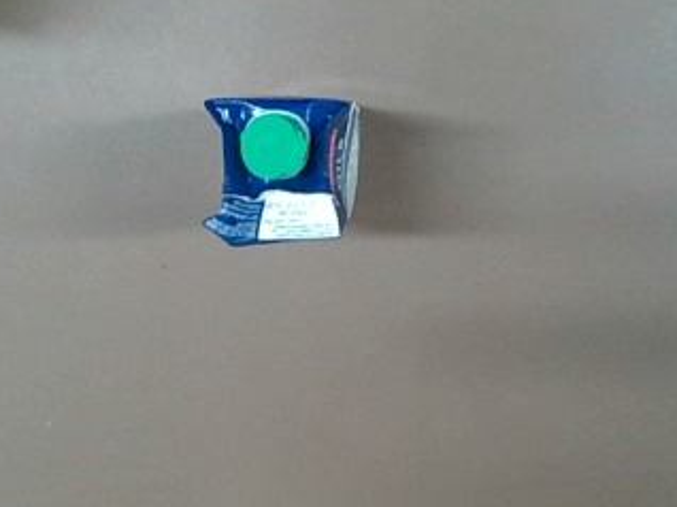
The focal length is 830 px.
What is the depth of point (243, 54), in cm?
58.0
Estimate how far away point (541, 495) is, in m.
0.623
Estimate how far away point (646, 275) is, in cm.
58.9
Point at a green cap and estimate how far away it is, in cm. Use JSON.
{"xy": [275, 139], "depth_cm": 38.6}
